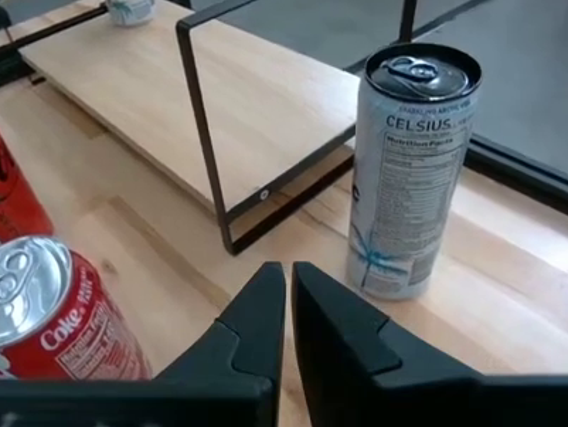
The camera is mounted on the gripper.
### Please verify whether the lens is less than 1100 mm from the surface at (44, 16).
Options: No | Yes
Yes

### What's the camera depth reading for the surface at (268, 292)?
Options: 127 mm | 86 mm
86 mm

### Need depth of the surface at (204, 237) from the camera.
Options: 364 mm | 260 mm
364 mm

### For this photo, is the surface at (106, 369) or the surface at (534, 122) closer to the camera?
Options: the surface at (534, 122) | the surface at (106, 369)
the surface at (106, 369)

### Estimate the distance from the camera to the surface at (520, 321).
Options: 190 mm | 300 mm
300 mm

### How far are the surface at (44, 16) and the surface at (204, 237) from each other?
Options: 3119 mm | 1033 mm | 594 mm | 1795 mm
594 mm

